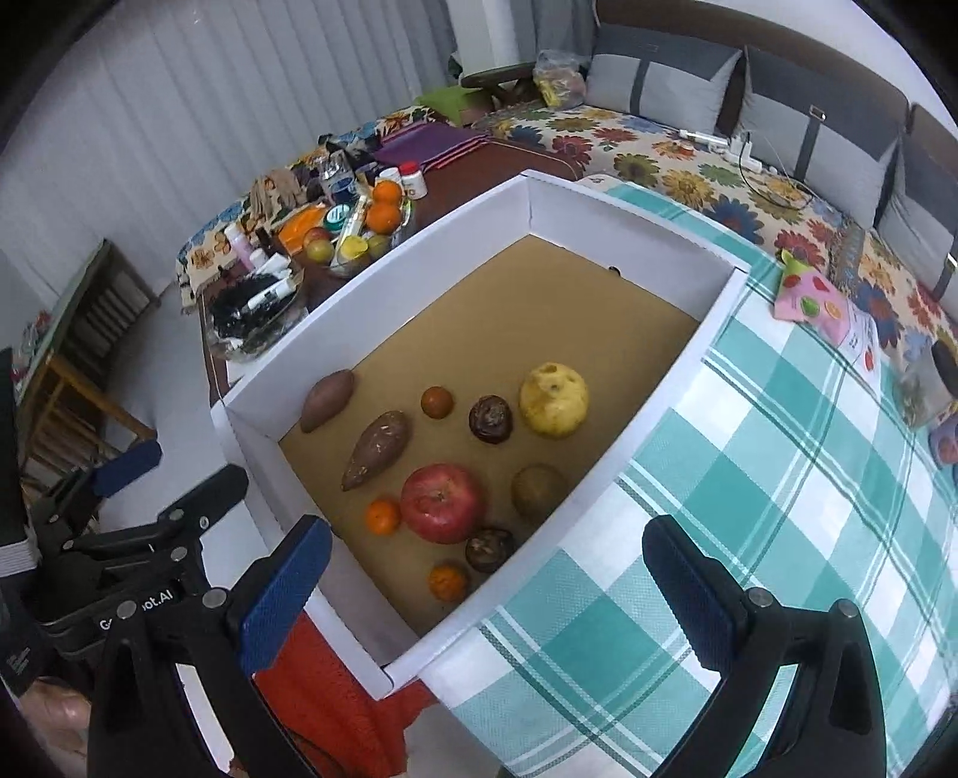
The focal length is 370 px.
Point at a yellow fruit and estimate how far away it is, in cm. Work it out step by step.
Pixel: (553, 399)
Endpoints: (543, 435), (564, 365)
Span in the image = sqrt((564 - 543)^2 + (435 - 365)^2) = 73 px
Actual span: about 6.4 cm
Distance = focal length * actual span / span in the image = 370 * 6.4 / 73 = 32.4 cm
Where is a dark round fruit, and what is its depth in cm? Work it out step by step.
Pixel: (490, 419)
Endpoints: (490, 395), (490, 444)
Span in the image = 444 - 395 = 49 px
Actual span: about 4.5 cm
Distance = focal length * actual span / span in the image = 370 * 4.5 / 49 = 34.0 cm
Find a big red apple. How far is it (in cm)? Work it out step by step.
Pixel: (441, 501)
Endpoints: (412, 473), (472, 533)
Span in the image = sqrt((472 - 412)^2 + (533 - 473)^2) = 85 px
Actual span: about 6.7 cm
Distance = focal length * actual span / span in the image = 370 * 6.7 / 85 = 29.2 cm
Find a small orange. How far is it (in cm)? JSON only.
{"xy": [383, 516], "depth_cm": 30.3}
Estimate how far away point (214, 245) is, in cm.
82.3
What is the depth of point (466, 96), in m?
1.049
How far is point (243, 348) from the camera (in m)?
0.539
